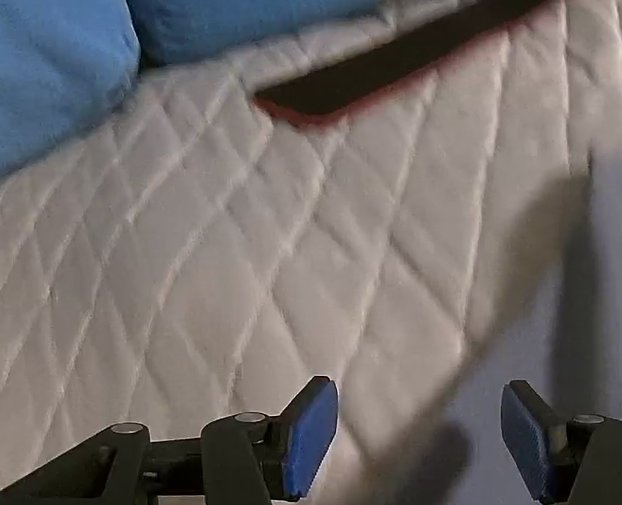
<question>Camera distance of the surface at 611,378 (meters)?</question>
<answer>0.173 m.</answer>
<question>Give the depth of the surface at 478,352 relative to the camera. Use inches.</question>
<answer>8.5 in.</answer>
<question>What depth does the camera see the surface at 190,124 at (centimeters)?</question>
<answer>33.1 cm.</answer>
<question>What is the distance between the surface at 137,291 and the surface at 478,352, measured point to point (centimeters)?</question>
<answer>15.3 cm.</answer>
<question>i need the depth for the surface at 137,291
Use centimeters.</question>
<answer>25.1 cm.</answer>
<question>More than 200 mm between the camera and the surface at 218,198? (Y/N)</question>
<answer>Y.</answer>
